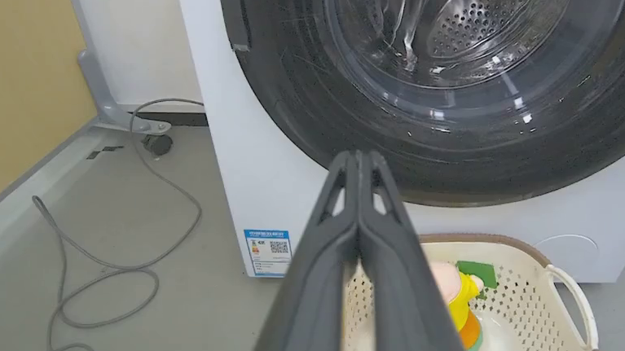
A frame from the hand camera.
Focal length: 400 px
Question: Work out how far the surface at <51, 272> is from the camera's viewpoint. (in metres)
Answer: Close to 0.826 m.

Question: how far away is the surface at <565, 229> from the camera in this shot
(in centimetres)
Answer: Roughly 54.5 cm.

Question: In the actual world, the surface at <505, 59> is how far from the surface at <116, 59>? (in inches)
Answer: That's roughly 39.5 in.

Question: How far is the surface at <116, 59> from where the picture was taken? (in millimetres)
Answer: Looks like 1098 mm.

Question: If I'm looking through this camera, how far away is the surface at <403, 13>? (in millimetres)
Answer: Depth: 440 mm.

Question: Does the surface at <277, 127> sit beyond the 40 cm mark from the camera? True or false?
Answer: True

